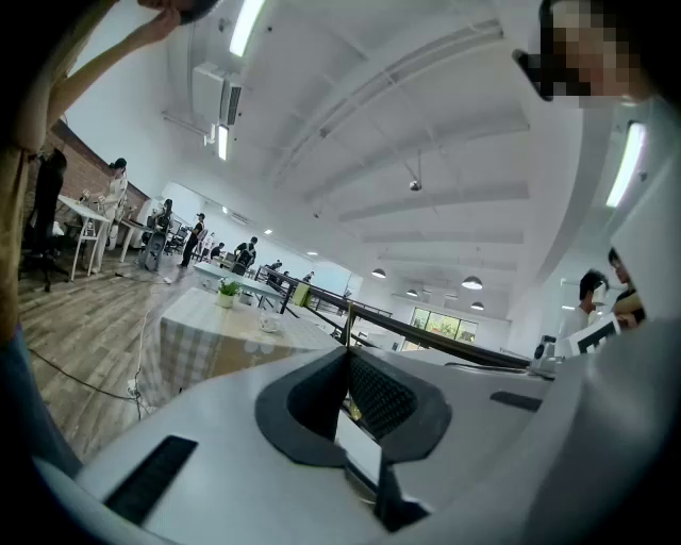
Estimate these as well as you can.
The distance separating pixel (x=379, y=160) and the cup at (x=270, y=324) is roughly 3.2 m.
Measured from the camera, the cup at (x=270, y=324) is 0.7 m away.
The camera is separated from pixel (x=206, y=299) by 0.8 m.
The distance between the camera and pixel (x=475, y=254) comes out to 3.9 m.
From where the picture was taken, pixel (x=481, y=205) is about 2.5 m away.
Pixel (x=442, y=294) sits 5.7 m from the camera.
Pixel (x=480, y=312) has a depth from the camera of 4.8 m.
The distance between the lens and pixel (x=427, y=245) is 4.7 m.
